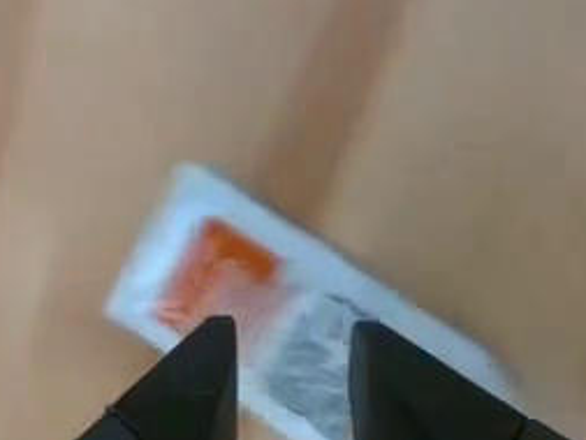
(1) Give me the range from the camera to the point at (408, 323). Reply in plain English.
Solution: The camera sees the point at (408, 323) at a depth of 0.115 m.
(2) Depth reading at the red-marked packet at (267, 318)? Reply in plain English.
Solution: The red-marked packet at (267, 318) appears at a camera distance of 0.120 m.
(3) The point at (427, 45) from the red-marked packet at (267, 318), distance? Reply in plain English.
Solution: The distance of the point at (427, 45) from the red-marked packet at (267, 318) is about 0.048 m.
